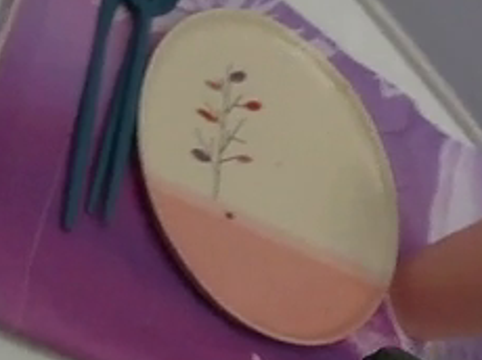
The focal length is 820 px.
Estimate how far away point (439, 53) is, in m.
0.67
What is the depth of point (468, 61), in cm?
66.5
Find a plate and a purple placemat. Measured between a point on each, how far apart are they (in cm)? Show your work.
Plate: pixel (267, 166), depth ≈ 48.6 cm
Purple placemat: pixel (103, 296), depth ≈ 39.3 cm
Offset in the image plane ≈ 11.7 cm
Depth offset = 48.6 − 39.3 = 9.3 cm
Total distance = √(offset in the image plane² + depth offset²) = √(11.7² + 9.3²) = 14.9 cm
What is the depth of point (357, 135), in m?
0.55
